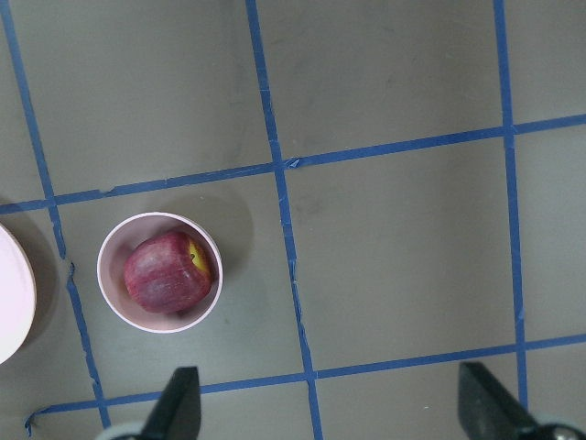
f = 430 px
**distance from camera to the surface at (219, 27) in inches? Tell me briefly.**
Its depth is about 16.3 in.

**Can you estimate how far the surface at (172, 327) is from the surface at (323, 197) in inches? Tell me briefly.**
Estimated: 7.9 in.

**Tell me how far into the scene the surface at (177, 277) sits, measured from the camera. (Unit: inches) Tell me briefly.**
Depth: 15.5 in.

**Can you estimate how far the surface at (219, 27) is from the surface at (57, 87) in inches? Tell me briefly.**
Roughly 6.9 in.

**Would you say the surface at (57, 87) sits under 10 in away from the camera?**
No

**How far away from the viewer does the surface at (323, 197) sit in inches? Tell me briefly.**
Estimated at 17.5 in.

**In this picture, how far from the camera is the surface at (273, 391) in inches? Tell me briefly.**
19.1 in from the camera.

